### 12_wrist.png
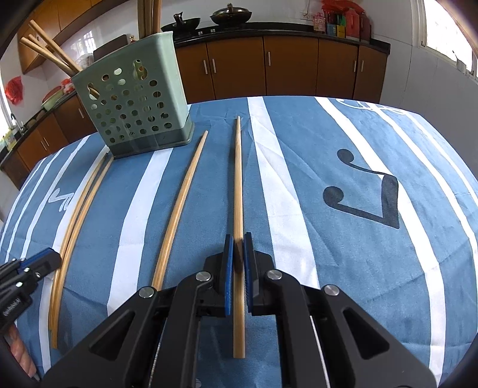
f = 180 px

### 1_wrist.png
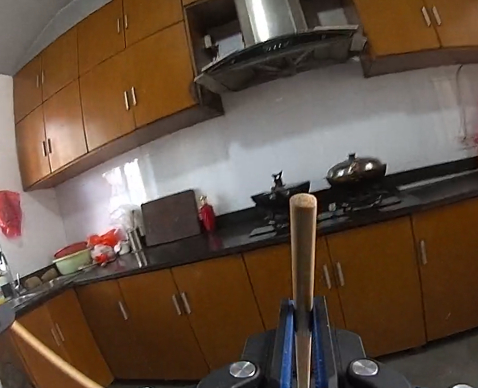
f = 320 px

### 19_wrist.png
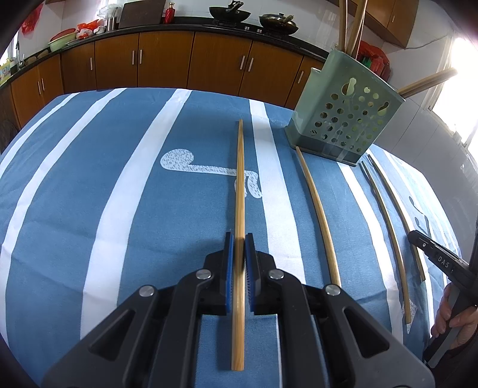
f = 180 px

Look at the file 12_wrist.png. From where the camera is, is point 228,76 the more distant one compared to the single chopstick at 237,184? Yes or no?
yes

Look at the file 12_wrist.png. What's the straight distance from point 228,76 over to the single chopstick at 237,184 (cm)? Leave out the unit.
126.0

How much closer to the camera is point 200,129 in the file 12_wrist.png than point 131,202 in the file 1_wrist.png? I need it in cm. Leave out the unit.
202.4

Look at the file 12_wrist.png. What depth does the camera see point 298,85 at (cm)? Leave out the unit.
119.3

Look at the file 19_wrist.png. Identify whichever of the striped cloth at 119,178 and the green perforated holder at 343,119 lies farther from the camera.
green perforated holder

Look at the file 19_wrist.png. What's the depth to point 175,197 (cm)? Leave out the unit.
14.6

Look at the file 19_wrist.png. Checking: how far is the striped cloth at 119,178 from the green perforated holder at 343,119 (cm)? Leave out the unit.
26.3

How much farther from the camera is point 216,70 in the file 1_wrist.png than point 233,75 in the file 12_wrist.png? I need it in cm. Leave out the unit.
43.2

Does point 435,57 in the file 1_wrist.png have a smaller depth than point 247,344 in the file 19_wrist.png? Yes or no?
no

